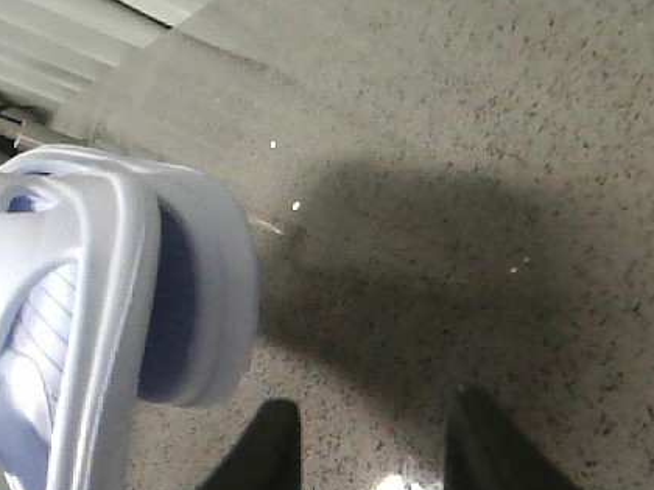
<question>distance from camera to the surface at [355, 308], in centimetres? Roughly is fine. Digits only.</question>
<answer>37</answer>
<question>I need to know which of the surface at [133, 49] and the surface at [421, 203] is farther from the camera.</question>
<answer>surface at [133, 49]</answer>
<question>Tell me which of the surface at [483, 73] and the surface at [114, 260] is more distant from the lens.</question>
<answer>surface at [483, 73]</answer>
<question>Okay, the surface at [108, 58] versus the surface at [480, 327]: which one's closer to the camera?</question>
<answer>surface at [480, 327]</answer>
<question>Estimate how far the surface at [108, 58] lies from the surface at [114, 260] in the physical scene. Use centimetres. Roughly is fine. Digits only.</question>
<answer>105</answer>
